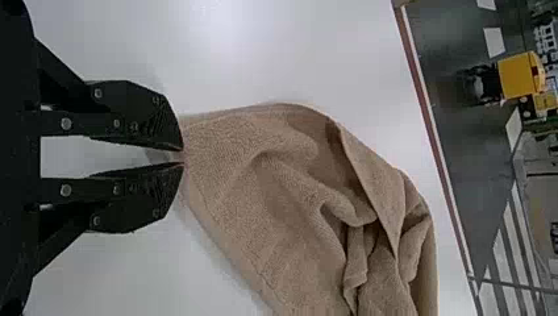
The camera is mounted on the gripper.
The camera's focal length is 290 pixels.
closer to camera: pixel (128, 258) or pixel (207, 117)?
pixel (128, 258)
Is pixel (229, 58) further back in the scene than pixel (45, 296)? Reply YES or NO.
YES
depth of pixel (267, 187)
0.278 m
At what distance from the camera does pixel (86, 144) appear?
0.199 m
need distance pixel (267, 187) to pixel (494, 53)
7.124 m
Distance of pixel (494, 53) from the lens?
5.587 m
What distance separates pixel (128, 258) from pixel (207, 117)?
0.131 m
